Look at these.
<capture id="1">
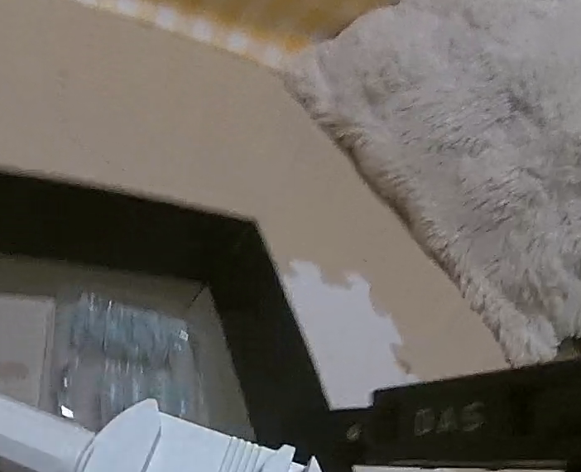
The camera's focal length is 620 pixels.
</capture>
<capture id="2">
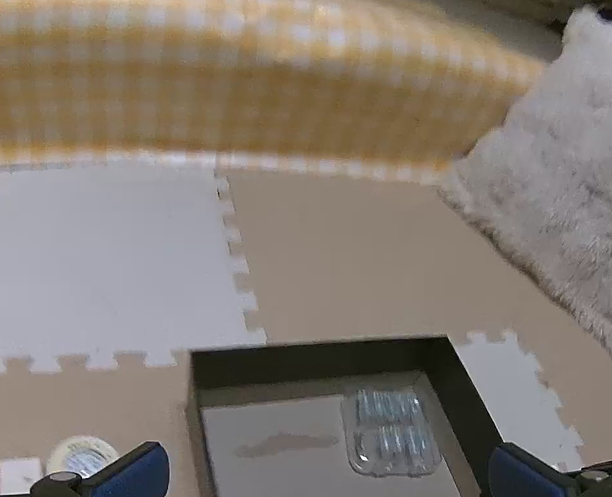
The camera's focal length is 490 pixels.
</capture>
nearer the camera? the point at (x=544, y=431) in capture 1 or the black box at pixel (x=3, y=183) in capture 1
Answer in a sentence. Looking at the point at (x=544, y=431) in capture 1 and the black box at pixel (x=3, y=183) in capture 1, the camera sits closer to the point at (x=544, y=431) in capture 1.
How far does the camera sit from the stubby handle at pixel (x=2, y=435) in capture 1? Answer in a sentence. From where the picture was taken, the stubby handle at pixel (x=2, y=435) in capture 1 is about 5.1 inches away.
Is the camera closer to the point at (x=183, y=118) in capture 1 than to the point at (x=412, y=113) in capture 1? Yes.
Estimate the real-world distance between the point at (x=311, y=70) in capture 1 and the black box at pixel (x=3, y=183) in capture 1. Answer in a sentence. The Euclidean distance from the point at (x=311, y=70) in capture 1 to the black box at pixel (x=3, y=183) in capture 1 measures 16.8 inches.
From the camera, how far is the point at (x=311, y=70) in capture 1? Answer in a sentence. The point at (x=311, y=70) in capture 1 appears at a camera distance of 23.2 inches.
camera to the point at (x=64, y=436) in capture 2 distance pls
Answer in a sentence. The distance from the camera to the point at (x=64, y=436) in capture 2 comes out to 11.4 inches.
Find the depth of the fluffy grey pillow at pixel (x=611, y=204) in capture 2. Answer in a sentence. The depth of the fluffy grey pillow at pixel (x=611, y=204) in capture 2 is 19.3 inches.
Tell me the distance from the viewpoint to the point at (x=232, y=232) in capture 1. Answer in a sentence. Measured from the camera, the point at (x=232, y=232) in capture 1 is 10.4 inches away.
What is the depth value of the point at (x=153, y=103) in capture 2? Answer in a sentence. The point at (x=153, y=103) in capture 2 appears at a camera distance of 20.2 inches.
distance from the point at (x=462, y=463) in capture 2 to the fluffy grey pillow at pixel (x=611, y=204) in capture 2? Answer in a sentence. Going straight from the point at (x=462, y=463) in capture 2 to the fluffy grey pillow at pixel (x=611, y=204) in capture 2 covers 14.4 inches.
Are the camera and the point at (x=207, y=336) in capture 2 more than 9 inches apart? Yes.
